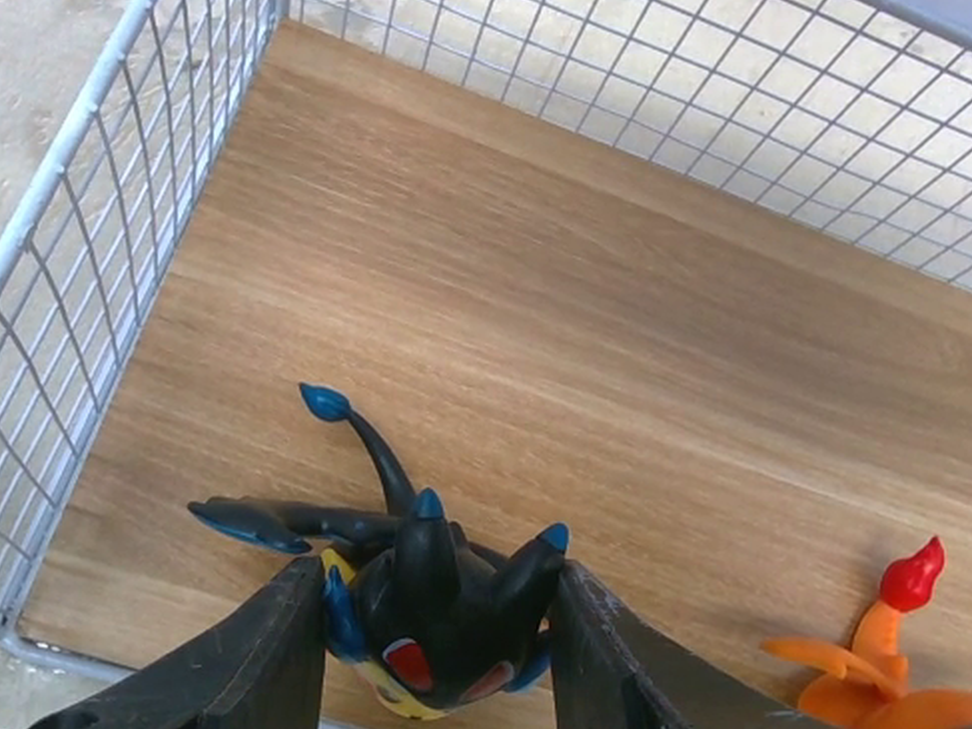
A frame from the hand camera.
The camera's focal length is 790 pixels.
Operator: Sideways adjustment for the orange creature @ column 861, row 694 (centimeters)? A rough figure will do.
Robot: right 10 cm
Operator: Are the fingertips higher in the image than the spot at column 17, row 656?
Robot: yes
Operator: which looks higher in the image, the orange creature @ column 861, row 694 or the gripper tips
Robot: the gripper tips
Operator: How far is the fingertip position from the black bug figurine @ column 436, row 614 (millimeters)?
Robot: 23 mm
